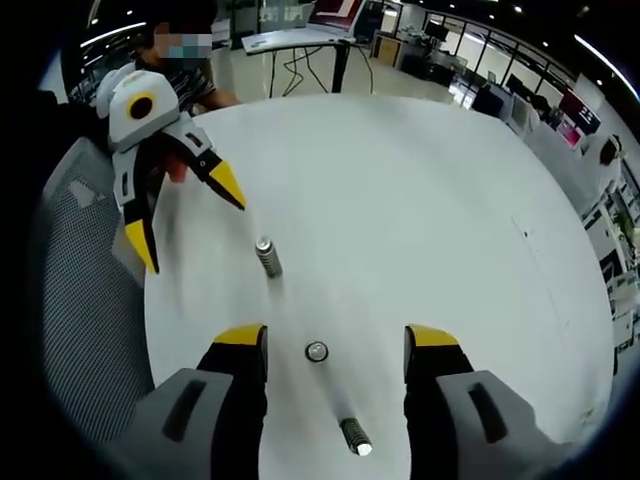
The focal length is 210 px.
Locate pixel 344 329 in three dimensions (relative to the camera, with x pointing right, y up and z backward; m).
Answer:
(0.016, -0.083, -0.179)

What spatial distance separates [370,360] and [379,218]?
0.524ft

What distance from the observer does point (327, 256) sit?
218 mm

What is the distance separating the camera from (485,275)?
217 mm

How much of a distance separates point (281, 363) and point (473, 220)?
0.312m

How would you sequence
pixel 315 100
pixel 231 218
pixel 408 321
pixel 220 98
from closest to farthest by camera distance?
pixel 408 321, pixel 231 218, pixel 315 100, pixel 220 98

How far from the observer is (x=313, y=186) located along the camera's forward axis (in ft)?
0.883

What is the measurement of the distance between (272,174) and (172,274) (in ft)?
0.606

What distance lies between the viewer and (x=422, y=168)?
313 millimetres

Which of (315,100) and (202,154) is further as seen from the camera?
(315,100)

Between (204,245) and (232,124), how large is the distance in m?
0.280

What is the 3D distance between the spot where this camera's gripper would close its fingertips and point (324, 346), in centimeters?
5.7

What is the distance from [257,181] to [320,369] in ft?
0.779

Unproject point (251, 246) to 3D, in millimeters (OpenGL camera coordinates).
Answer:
(-81, -9, -218)

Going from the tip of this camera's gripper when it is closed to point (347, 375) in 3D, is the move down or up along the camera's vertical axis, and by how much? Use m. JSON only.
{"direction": "down", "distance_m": 0.059}

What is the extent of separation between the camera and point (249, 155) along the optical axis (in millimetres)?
300

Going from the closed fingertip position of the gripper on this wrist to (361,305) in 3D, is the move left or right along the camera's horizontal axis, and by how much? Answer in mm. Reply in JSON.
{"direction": "right", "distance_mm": 28}

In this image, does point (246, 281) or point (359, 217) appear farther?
point (359, 217)

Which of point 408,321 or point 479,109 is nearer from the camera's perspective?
point 408,321

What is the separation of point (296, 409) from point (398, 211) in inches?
9.75

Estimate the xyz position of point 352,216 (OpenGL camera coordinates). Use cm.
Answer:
(3.0, 2.5, -24.8)

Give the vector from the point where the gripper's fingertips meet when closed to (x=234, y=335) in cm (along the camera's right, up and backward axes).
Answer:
(-5.0, 1.4, 3.6)

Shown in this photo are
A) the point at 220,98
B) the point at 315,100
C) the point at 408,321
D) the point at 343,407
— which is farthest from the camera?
the point at 220,98

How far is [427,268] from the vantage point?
0.716ft

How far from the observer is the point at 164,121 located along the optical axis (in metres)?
0.142

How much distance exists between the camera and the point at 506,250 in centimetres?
24.1

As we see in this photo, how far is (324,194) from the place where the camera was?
0.864 ft
